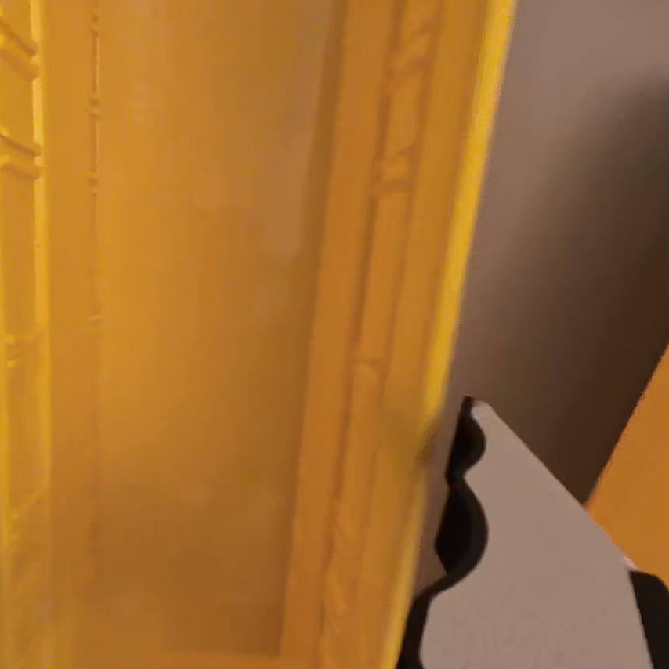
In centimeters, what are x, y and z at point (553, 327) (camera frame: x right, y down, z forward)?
(7.2, 0.2, 24.3)

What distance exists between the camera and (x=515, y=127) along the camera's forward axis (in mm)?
233

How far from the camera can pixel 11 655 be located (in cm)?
14.1

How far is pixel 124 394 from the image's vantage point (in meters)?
0.205

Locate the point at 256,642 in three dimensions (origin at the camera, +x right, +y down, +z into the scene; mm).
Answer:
(-29, 117, 222)

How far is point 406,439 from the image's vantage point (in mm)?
137

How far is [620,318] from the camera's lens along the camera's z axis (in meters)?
0.247

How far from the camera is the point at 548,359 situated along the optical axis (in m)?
0.245

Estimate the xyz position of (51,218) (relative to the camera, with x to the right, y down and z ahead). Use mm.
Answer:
(-75, -30, 161)

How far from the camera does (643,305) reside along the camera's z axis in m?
0.247

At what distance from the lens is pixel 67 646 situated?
0.593ft

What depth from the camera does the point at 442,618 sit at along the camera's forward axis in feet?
0.252
